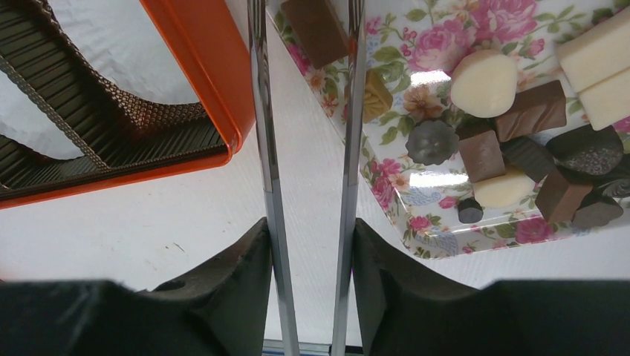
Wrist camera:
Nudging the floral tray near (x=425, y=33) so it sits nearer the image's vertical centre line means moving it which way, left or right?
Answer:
Left
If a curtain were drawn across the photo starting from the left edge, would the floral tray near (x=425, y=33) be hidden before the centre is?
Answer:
No
